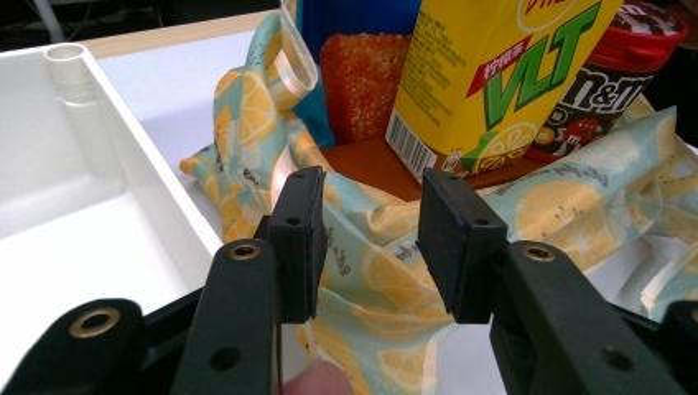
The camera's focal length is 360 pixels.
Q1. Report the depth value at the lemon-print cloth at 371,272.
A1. The depth is 13.8 centimetres.

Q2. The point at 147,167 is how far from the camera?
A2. Close to 14.3 centimetres.

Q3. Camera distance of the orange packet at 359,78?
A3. Estimated at 18.1 centimetres.

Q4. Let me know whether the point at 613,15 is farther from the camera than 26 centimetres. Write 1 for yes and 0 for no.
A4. 0

